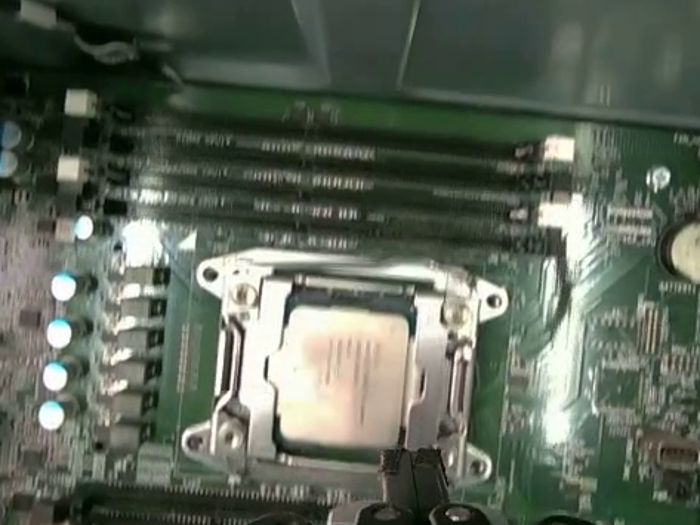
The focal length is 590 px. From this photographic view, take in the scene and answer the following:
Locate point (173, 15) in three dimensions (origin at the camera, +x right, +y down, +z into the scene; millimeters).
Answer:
(-45, -63, 149)

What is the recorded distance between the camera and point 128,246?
0.198 metres

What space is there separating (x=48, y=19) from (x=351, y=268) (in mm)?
111

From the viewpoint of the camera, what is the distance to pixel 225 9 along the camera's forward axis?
140 mm

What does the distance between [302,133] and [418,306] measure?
2.70 inches

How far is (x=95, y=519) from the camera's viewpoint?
0.644 feet

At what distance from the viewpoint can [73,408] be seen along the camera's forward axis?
19.7cm

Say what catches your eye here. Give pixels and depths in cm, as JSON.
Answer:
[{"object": "round coin battery", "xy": [697, 252], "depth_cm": 18.8}, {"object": "motherboard", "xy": [614, 324], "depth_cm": 19.5}, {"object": "cpu", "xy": [339, 380], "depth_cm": 19.0}]

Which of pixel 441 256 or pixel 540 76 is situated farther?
pixel 441 256

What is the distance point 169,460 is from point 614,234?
16.8cm

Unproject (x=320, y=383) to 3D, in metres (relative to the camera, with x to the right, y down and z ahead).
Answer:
(-0.009, 0.039, 0.190)

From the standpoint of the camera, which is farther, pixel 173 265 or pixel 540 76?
pixel 173 265

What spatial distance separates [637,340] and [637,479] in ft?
0.156

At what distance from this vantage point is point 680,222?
19.2 cm

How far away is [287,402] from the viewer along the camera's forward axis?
0.191 m

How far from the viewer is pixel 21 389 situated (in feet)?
0.656

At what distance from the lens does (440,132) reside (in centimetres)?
19.3

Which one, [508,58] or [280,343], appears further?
[280,343]
